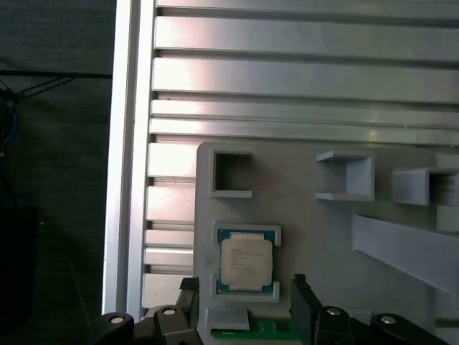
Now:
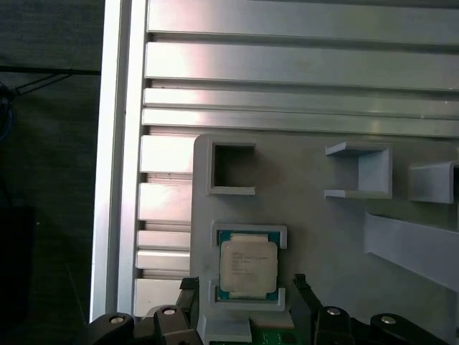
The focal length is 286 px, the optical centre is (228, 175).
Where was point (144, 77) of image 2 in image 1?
[151, 89]
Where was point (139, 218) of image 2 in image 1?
[147, 218]
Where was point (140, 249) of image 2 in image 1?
[148, 246]
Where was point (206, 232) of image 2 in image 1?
[208, 231]
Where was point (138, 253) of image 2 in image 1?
[146, 250]
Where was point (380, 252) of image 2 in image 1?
[365, 249]
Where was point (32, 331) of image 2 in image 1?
[36, 329]
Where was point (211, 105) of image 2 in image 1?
[213, 115]
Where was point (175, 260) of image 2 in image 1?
[180, 256]
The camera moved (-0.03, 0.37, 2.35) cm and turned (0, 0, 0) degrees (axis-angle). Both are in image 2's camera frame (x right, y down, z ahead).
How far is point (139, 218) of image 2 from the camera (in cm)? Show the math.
Same point in image 1: (147, 218)
Lens distortion: small
Corrected for the turn = (147, 218) rotated by (0, 0, 0) degrees = (147, 218)
Disparity in x = 147 − 139 = 8 px, too small to triangulate
Depth by eye ≈ 23.8 cm
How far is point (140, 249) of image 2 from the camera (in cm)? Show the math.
Same point in image 1: (148, 246)
Lens distortion: small
Corrected for the turn = (148, 246) rotated by (0, 0, 0) degrees = (148, 246)
Disparity in x = 148 − 140 = 8 px, too small to triangulate
Depth by eye ≈ 23.8 cm
